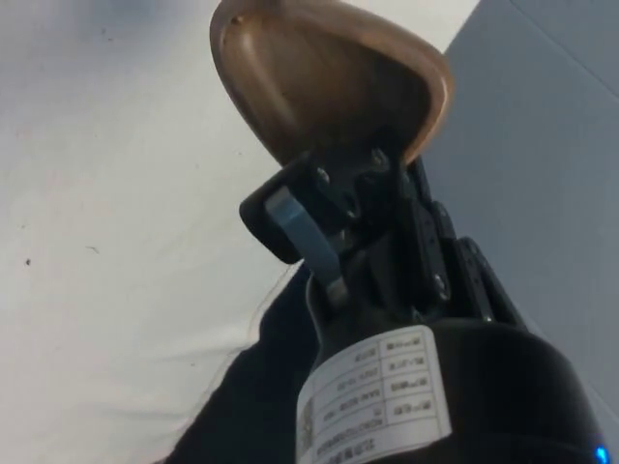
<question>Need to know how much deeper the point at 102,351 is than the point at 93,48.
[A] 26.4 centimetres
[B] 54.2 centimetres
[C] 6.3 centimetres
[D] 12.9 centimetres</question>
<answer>[A] 26.4 centimetres</answer>
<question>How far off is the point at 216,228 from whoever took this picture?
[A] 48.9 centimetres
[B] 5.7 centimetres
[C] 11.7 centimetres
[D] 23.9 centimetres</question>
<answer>[A] 48.9 centimetres</answer>
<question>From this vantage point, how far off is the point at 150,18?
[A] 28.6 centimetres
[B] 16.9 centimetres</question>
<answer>[A] 28.6 centimetres</answer>
